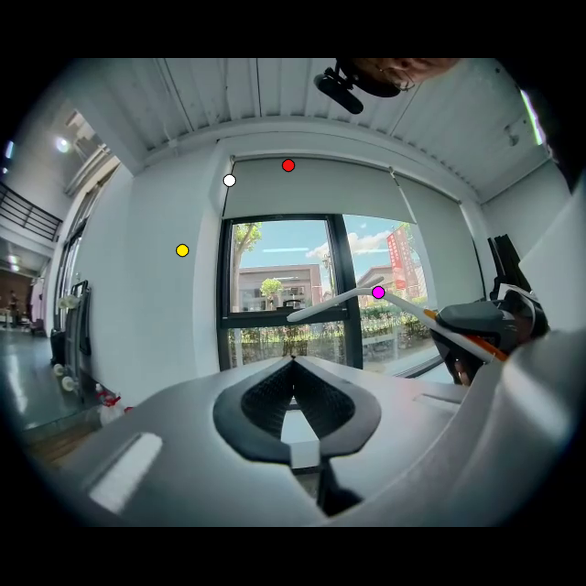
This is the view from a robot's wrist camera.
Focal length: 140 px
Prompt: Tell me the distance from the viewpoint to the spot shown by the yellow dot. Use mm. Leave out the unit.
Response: 603

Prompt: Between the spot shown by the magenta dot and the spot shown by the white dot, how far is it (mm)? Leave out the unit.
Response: 1386

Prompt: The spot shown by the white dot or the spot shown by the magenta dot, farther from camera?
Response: spot shown by the white dot

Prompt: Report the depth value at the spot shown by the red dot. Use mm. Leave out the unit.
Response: 1002

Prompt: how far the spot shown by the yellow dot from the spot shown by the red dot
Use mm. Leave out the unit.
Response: 1134

